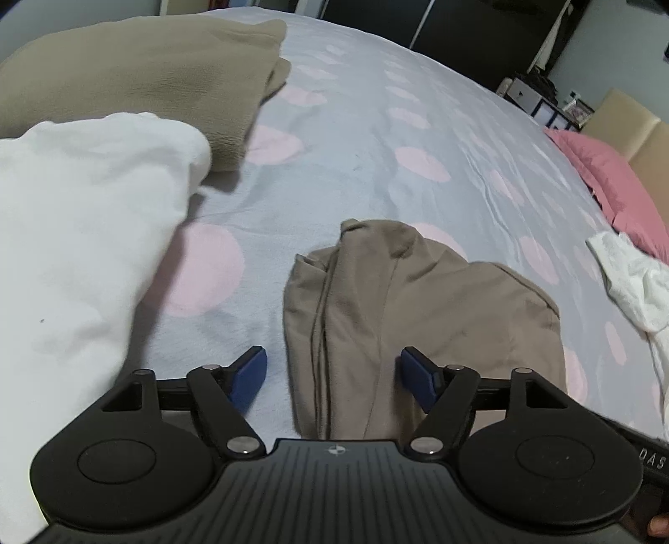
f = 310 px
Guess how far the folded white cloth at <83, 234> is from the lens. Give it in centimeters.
11.6 centimeters, roughly.
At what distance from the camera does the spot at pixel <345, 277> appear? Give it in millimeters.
About 164 millimeters.
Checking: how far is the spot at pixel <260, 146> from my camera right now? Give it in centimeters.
It's 26.6 centimeters away.
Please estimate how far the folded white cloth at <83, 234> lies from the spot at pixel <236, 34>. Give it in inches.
Roughly 12.7 inches in a straight line.
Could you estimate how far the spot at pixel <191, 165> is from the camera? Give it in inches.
The depth is 6.3 inches.
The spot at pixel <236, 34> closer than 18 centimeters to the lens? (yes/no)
no
